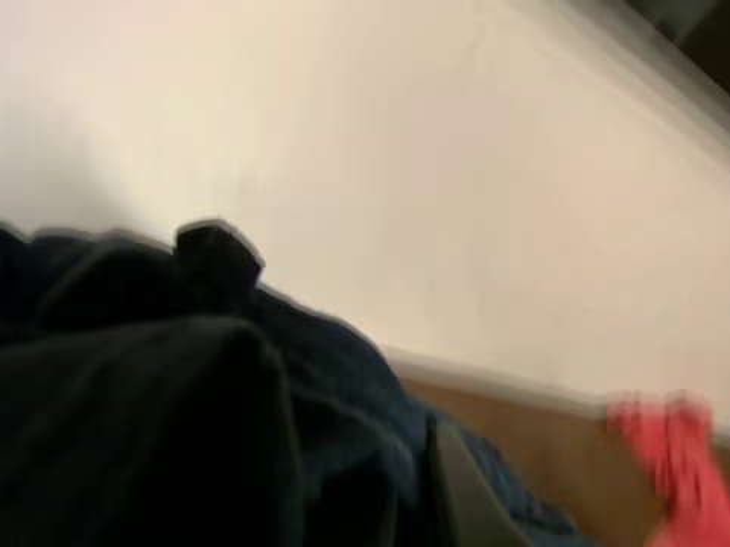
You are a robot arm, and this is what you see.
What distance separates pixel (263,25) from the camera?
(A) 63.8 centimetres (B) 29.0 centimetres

B

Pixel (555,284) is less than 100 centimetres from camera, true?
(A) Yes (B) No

A

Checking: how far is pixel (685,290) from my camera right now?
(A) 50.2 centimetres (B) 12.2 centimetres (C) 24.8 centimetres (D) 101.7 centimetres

A

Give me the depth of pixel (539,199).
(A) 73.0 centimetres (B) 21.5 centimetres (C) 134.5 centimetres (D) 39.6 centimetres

D

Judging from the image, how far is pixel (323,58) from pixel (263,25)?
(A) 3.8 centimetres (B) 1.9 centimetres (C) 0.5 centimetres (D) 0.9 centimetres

A

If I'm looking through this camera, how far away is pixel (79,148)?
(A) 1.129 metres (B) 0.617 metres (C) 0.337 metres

C

